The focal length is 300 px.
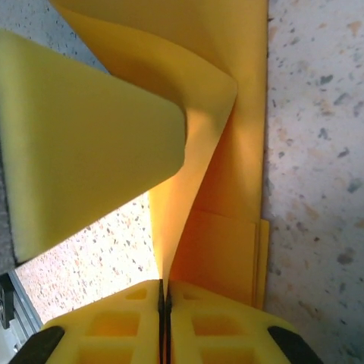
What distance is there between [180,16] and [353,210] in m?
0.069

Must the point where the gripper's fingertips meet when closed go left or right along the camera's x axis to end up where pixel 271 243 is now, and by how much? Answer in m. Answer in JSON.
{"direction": "right", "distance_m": 0.029}

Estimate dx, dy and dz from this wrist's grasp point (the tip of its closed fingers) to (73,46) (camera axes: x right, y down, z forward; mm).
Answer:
(-47, -102, 49)

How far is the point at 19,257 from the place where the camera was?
0.149ft

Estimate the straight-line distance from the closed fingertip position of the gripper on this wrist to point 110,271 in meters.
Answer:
0.063

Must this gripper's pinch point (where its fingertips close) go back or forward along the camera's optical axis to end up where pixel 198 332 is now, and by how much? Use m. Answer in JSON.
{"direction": "back", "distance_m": 0.023}

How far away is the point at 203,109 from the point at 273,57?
2.1 cm

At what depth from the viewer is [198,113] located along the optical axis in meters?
0.083

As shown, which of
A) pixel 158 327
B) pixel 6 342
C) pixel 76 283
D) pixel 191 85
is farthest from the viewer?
pixel 6 342

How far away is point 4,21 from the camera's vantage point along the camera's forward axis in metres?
0.208

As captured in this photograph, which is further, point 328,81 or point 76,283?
point 76,283

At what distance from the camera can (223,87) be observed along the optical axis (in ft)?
0.257

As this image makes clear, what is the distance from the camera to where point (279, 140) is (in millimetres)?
76

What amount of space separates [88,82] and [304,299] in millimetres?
72

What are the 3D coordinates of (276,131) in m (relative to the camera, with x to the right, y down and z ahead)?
(0.024, -0.013, 0.076)

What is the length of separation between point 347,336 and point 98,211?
64 millimetres

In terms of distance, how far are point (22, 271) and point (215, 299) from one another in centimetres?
25.7

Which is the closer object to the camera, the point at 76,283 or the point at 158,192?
the point at 158,192

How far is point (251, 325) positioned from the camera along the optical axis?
64mm

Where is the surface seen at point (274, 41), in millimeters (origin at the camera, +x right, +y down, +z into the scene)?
(22, -34, 73)

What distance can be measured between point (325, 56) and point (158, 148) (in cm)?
4.1

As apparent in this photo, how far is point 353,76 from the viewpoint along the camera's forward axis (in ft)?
0.207

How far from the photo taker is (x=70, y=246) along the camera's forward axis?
179mm

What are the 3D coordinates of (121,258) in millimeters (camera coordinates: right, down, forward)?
(-28, 36, 137)

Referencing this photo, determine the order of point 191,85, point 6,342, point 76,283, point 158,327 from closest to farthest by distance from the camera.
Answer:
point 158,327, point 191,85, point 76,283, point 6,342

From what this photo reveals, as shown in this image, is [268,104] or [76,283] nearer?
[268,104]

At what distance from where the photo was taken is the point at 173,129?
6.4 cm
